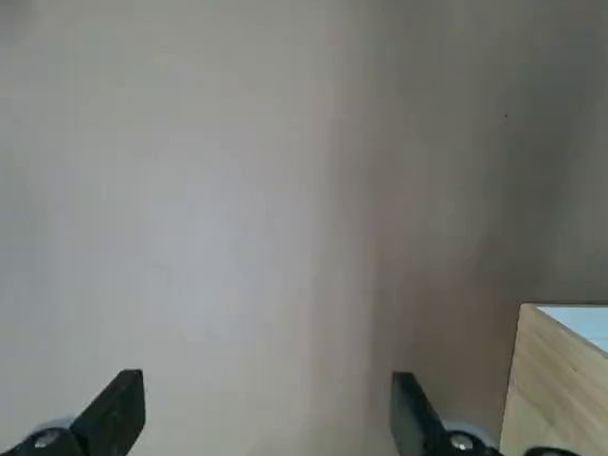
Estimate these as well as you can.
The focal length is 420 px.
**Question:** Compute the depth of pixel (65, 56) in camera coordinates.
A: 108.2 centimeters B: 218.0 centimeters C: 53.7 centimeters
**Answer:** C

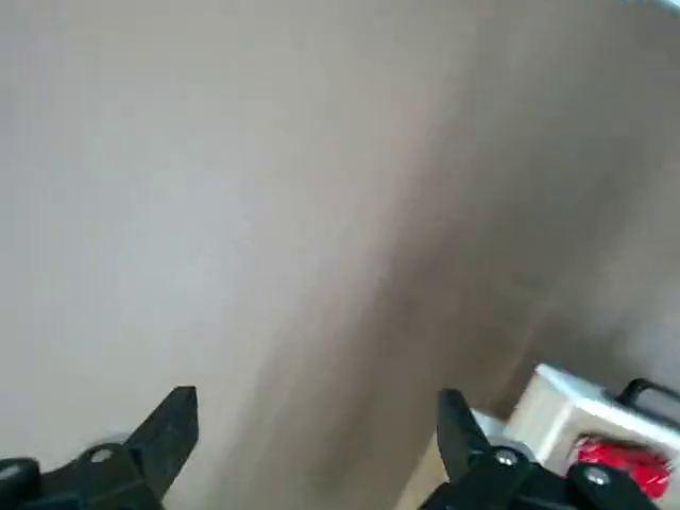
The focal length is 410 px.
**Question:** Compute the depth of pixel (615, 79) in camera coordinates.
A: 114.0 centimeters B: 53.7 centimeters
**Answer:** B

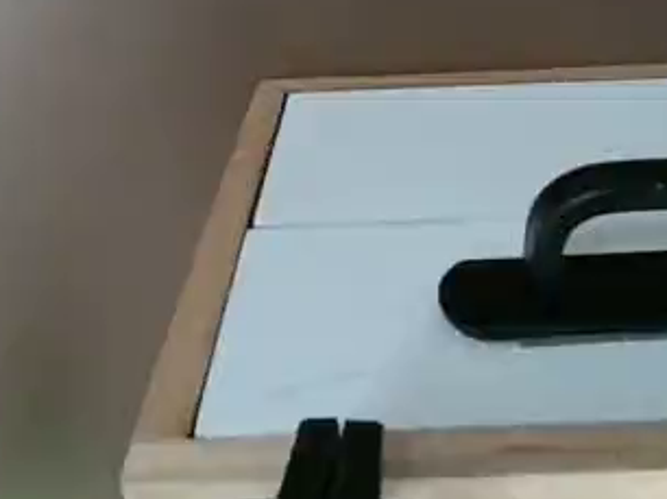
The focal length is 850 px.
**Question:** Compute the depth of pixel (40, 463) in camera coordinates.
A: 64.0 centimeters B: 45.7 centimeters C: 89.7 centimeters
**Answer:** B

